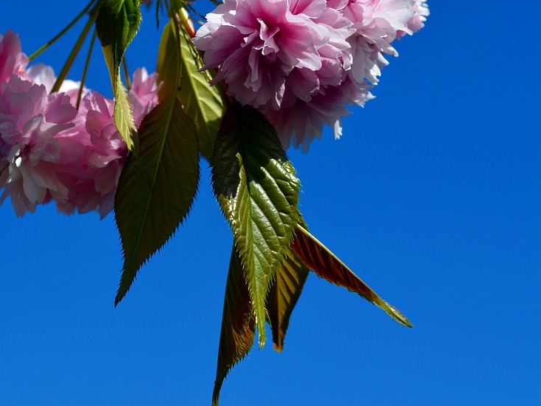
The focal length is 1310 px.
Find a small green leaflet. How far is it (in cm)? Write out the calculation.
Location: (156, 185)
Edge pixels: (118, 301), (177, 98)
Size in the image = √((177 − 118)² + (301 − 98)²) = 211 px
Real size ≈ 7.2 cm
Distance from the camera = focal length × real size / size in the image = 1310 × 7.2 / 211 = 44.7 cm
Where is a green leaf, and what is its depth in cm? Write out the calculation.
Location: (255, 197)
Edge pixels: (244, 107), (263, 344)
Size in the image = √((263 − 244)² + (344 − 107)²) = 238 px
Real size ≈ 7.7 cm
Distance from the camera = focal length × real size / size in the image = 1310 × 7.7 / 238 = 42.4 cm
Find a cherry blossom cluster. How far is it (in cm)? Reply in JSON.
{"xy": [318, 9], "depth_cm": 42.6}
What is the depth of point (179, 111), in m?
0.475
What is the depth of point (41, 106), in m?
0.470
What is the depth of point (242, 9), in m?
0.426
